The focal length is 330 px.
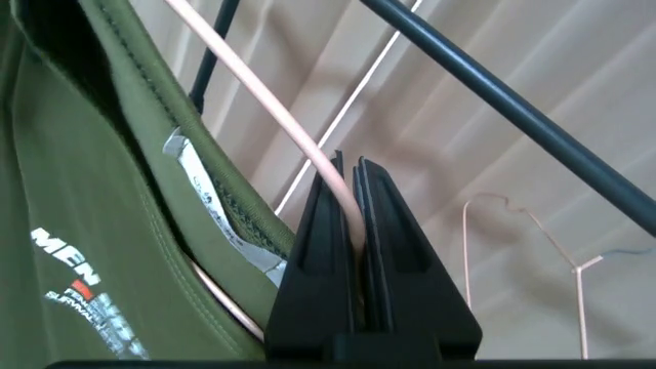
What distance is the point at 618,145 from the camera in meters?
0.42

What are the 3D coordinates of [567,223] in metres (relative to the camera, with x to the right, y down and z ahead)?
(0.356, 0.057, 0.487)

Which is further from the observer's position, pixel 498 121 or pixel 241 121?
pixel 241 121

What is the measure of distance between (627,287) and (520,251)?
143 mm

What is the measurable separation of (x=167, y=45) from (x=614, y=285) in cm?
91.9

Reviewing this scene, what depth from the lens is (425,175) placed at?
1.859 ft

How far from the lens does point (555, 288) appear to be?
1.761 feet

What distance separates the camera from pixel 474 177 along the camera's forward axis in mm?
522

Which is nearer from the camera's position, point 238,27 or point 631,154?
point 631,154

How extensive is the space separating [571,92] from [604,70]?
0.04 m

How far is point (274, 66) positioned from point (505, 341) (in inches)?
26.11

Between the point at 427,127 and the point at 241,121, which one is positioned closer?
the point at 427,127

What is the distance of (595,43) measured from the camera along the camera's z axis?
0.38 metres

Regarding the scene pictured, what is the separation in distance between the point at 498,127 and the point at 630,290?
12.08 inches

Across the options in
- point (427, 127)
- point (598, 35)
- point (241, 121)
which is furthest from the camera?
point (241, 121)

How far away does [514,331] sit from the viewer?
0.59m

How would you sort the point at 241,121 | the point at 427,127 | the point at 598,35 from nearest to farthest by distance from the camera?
1. the point at 598,35
2. the point at 427,127
3. the point at 241,121

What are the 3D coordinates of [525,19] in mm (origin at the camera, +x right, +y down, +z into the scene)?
(243, -202, 403)

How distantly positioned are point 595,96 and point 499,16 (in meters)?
0.15

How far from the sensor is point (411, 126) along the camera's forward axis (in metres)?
0.54

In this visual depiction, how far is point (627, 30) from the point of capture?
1.189ft

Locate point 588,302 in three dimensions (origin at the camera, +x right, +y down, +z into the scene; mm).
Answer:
(413, 185, 518)

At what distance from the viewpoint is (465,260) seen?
0.59m
